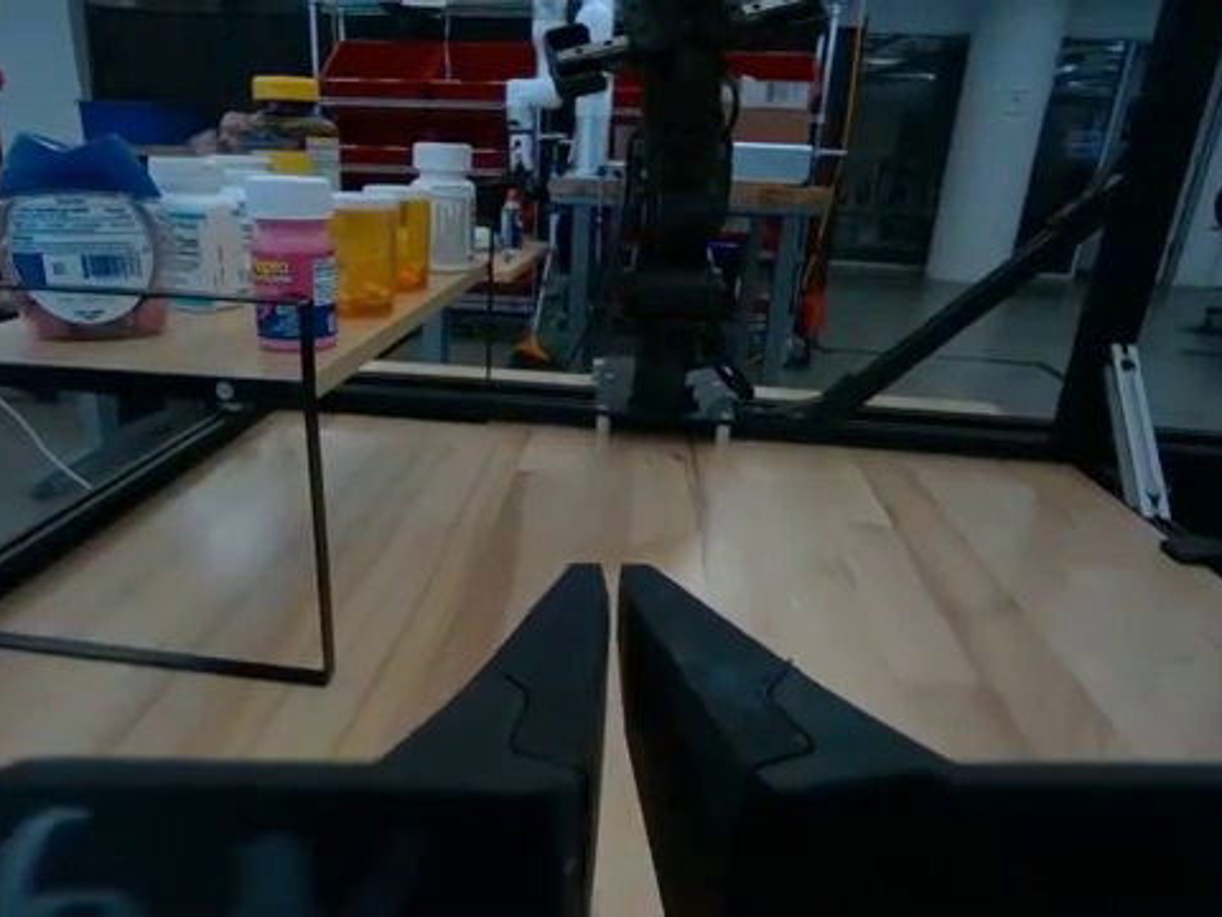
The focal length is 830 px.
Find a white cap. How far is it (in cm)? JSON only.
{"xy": [283, 194], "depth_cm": 36.1}
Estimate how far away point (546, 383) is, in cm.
88.3
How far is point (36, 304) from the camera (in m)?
0.383
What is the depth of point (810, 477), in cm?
67.4
